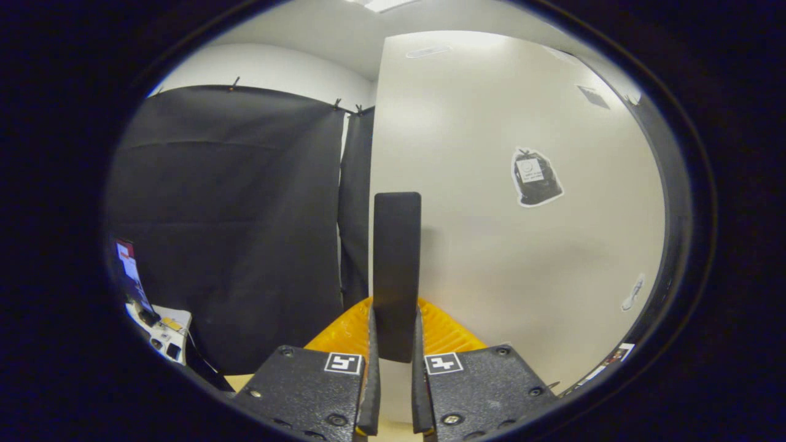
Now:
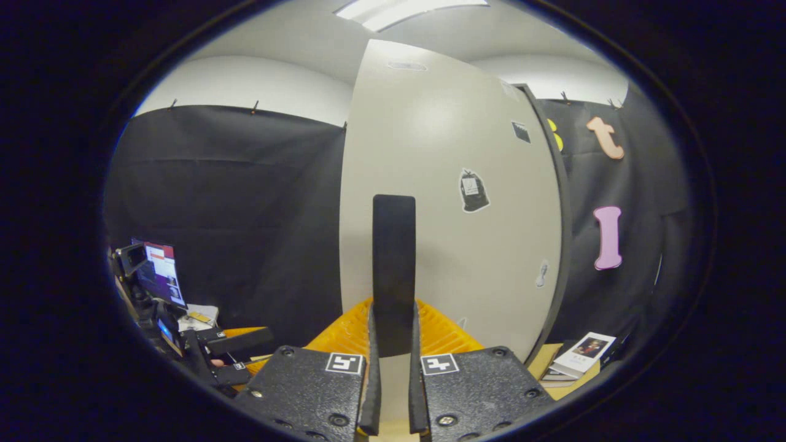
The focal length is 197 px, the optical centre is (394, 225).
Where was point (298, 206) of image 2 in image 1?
[275, 193]
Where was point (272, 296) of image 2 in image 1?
[249, 299]
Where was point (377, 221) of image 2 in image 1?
moved
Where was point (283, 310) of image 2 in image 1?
[262, 316]
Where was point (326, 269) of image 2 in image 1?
[309, 268]
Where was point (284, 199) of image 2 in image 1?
[259, 186]
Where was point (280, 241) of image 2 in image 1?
[255, 235]
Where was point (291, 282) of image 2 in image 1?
[268, 283]
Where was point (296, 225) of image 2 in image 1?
[273, 216]
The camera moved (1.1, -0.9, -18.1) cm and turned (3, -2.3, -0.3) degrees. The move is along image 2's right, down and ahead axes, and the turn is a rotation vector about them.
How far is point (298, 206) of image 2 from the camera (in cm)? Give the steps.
In image 1: (275, 193)
Lens distortion: too large to triangulate
Estimated depth: about 100.2 cm
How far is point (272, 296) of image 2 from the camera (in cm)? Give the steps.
In image 1: (249, 299)
Lens distortion: too large to triangulate
Estimated depth: about 85.7 cm
